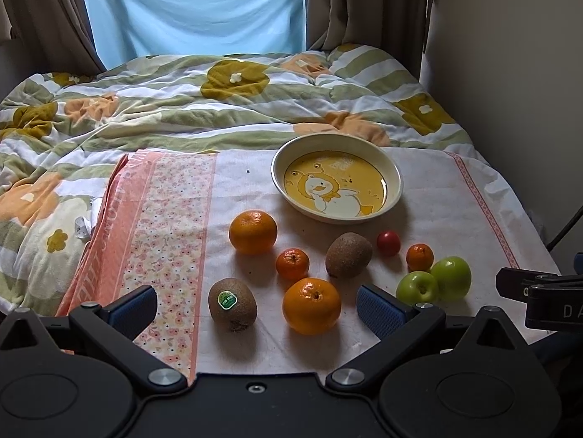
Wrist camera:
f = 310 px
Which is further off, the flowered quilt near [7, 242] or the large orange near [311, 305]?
the flowered quilt

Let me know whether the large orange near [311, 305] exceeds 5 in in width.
no

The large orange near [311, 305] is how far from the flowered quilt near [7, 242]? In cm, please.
approx. 80 cm

